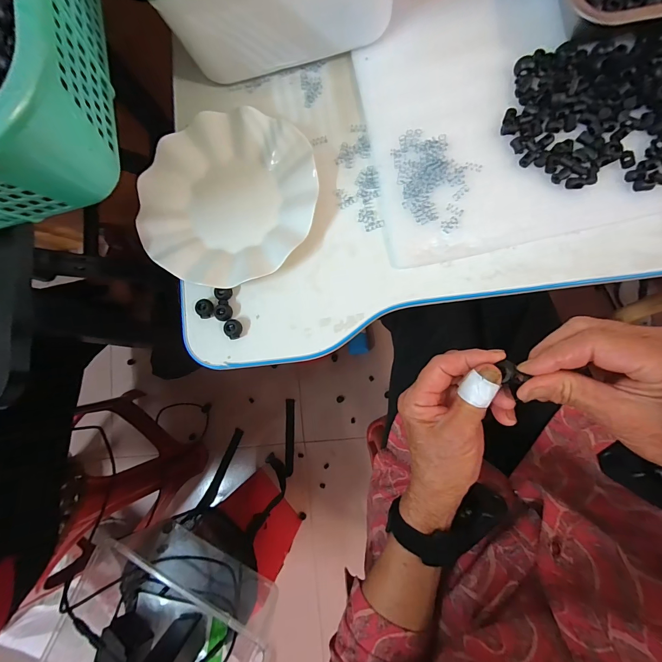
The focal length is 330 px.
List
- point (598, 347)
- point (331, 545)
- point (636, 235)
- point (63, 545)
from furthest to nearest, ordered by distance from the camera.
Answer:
point (331, 545) → point (63, 545) → point (636, 235) → point (598, 347)

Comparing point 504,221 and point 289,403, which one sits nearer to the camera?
point 504,221

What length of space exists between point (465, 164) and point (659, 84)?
17.3 cm

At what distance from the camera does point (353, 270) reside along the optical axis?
330 mm

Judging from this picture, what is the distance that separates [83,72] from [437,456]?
365 mm

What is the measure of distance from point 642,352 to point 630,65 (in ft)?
0.933

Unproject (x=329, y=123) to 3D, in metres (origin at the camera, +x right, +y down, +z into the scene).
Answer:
(-0.002, -0.222, 0.353)

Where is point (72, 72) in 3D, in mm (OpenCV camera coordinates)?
(-161, -161, 205)

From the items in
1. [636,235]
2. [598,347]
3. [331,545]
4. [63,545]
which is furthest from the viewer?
[331,545]

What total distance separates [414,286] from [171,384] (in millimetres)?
925

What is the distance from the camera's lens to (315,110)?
14.03 inches

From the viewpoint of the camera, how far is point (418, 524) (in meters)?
0.270

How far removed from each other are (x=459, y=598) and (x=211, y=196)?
0.465 m

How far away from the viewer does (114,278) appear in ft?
1.549

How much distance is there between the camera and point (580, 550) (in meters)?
0.289

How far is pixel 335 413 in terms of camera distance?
95.3 cm

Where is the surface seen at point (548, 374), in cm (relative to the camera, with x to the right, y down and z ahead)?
(14.9, 3.0, 22.5)

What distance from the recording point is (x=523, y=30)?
0.324 metres

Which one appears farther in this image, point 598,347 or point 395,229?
point 395,229

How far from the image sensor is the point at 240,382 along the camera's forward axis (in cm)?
98.6

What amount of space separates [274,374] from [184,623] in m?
0.564

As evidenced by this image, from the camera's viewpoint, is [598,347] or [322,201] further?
[322,201]

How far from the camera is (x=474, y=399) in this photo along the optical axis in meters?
0.246
